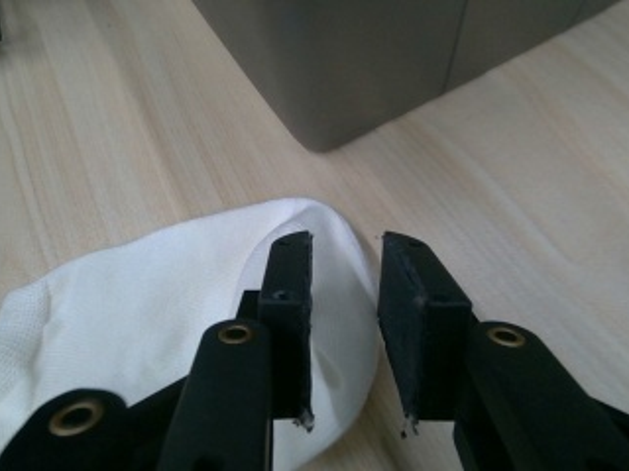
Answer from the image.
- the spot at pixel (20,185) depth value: 165 millimeters
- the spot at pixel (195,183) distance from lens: 156 millimeters
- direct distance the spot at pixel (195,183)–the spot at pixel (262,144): 29 millimeters
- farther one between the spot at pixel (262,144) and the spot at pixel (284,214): the spot at pixel (262,144)
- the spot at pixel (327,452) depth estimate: 94 millimeters
